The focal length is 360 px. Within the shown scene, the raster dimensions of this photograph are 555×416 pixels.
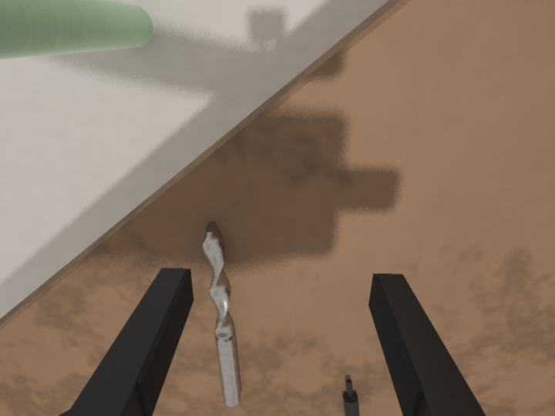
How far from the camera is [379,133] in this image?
147mm

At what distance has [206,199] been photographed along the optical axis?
0.161m

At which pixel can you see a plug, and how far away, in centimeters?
(351, 400), 20.9 centimeters

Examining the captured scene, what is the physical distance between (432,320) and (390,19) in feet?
0.488

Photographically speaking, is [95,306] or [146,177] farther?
[146,177]

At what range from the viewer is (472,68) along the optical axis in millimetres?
136

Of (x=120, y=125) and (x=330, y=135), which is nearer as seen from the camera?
(x=330, y=135)

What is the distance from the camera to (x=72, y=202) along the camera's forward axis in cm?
102.8

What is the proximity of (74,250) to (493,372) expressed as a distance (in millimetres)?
1170

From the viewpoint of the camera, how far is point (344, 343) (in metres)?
0.199

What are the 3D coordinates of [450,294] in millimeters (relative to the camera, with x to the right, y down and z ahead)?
(89, 45, 183)

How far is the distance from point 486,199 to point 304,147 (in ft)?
0.281

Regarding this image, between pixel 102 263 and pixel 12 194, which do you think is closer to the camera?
pixel 102 263

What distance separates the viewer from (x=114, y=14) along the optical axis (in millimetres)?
642

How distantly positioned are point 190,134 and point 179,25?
10.11 inches

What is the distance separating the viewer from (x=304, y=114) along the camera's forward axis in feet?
0.472

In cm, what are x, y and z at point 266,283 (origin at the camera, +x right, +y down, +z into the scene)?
(-0.6, 3.9, 18.1)

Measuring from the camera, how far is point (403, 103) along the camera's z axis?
14.2 centimetres
